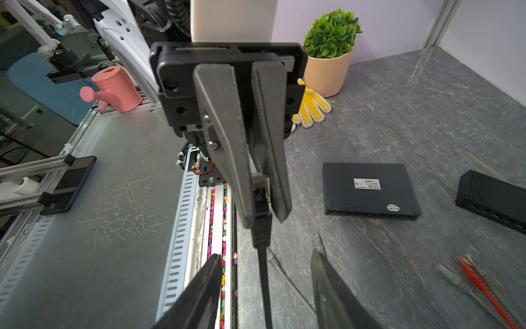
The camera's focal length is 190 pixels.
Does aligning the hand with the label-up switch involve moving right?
Yes.
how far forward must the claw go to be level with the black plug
0.017m.
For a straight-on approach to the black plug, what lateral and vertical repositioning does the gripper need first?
0.001m to the left, 0.006m up.
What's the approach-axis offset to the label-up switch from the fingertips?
0.230m.
